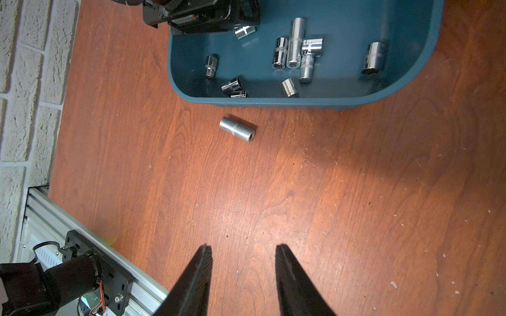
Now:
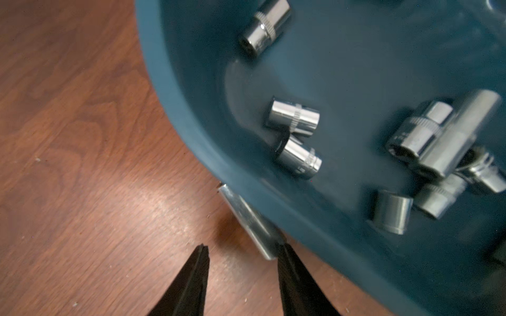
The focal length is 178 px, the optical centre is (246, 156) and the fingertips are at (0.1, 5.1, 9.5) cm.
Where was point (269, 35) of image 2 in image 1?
[213, 69]
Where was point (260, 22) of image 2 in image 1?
[208, 68]
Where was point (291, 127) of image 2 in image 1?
[232, 90]
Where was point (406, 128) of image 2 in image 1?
[276, 55]
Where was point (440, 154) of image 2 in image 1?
[291, 55]
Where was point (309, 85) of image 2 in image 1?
[235, 71]
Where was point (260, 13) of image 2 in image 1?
[207, 65]
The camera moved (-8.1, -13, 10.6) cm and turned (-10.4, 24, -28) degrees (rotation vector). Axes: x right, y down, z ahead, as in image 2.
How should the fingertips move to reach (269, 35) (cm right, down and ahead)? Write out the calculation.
Same point in image 1: (213, 69)
Lens distortion: small, but non-square pixels can throw off triangulation
Depth by eye ≈ 9.1 cm
Right of the camera ≈ 1.2 cm
Down from the camera ≈ -5.8 cm
From the fingertips = (right, down, depth) - fingertips = (1.2, -5.8, 9.1) - (0.1, 5.1, 9.5) = (1.1, -10.9, -0.4) cm
Between the fingers? no
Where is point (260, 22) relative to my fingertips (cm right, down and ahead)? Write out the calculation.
Same point in image 1: (208, 68)
Lens distortion: small, but non-square pixels can throw off triangulation
Depth by eye ≈ 9.0 cm
Right of the camera ≈ 0.7 cm
Down from the camera ≈ -6.3 cm
From the fingertips = (right, down, depth) - fingertips = (0.7, -6.3, 9.0) - (0.1, 5.1, 9.5) = (0.6, -11.4, -0.5) cm
Between the fingers? no
